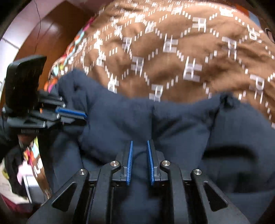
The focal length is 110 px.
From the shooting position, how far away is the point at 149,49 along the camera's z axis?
15.4 cm

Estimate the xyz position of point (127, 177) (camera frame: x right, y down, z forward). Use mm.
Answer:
(-9, 48, 72)

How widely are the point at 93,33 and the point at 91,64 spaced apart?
0.890 feet

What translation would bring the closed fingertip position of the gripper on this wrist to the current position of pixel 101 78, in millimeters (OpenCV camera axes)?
(-74, -109, 59)

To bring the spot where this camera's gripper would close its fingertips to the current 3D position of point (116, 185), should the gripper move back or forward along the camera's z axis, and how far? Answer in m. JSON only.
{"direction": "back", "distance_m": 0.059}

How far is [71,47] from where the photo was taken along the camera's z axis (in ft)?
1.518

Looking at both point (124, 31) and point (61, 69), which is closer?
point (124, 31)

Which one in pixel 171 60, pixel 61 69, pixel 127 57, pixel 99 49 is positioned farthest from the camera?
pixel 61 69

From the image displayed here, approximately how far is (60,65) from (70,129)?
0.596 metres

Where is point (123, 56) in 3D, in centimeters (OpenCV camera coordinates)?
(-2.9, -11.0, 17.2)

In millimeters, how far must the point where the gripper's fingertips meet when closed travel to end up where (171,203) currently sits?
90

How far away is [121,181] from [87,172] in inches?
1.13

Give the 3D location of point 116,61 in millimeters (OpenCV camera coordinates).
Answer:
(-42, -101, 174)

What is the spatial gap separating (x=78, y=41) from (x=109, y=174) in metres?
0.685

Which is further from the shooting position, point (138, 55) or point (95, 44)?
point (95, 44)

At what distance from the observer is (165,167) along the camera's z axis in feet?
0.249

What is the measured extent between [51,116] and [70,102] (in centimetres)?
5.4

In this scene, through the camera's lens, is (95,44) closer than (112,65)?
No

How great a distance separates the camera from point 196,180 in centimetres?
5.9

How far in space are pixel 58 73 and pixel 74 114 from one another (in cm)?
49.4

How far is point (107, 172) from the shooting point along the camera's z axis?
7.1 centimetres

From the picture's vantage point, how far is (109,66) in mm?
182

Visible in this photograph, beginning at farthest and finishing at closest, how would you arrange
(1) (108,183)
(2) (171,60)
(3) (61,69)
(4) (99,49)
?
1. (3) (61,69)
2. (4) (99,49)
3. (2) (171,60)
4. (1) (108,183)

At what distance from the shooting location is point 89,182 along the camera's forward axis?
64 mm

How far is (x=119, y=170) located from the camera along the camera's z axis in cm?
7.8

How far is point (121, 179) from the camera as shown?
0.228 ft

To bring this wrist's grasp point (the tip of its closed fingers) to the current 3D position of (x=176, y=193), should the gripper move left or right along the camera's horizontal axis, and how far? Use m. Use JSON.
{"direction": "right", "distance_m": 0.022}
